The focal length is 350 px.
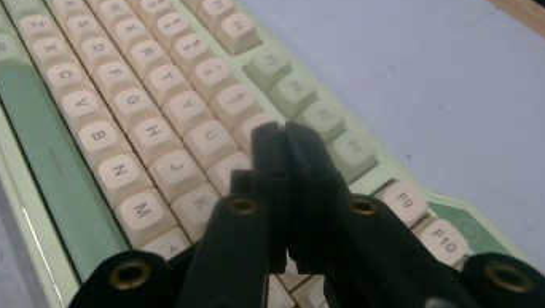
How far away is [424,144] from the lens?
0.207 meters

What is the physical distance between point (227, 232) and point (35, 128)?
4.44 inches

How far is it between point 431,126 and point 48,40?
21.4 cm

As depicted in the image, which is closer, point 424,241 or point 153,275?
point 153,275

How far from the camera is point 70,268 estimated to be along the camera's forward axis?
0.381ft

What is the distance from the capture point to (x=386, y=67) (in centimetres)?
23.8

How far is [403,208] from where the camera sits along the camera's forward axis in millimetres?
135

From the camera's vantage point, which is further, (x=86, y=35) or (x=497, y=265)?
(x=86, y=35)

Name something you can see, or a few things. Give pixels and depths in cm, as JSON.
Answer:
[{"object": "key rows", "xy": [115, 94], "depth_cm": 14.9}]

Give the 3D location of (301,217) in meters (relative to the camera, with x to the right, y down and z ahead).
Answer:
(0.006, 0.014, 0.079)

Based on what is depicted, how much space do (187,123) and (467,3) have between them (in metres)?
0.283

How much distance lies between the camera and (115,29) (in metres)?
0.167

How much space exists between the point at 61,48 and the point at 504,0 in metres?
0.400

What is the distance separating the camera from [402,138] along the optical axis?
20.6 cm

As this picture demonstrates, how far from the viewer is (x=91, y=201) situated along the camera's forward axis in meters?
0.122

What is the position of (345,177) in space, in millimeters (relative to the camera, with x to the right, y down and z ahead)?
(30, 10, 145)

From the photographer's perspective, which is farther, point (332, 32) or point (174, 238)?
point (332, 32)

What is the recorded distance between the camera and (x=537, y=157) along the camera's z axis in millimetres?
219
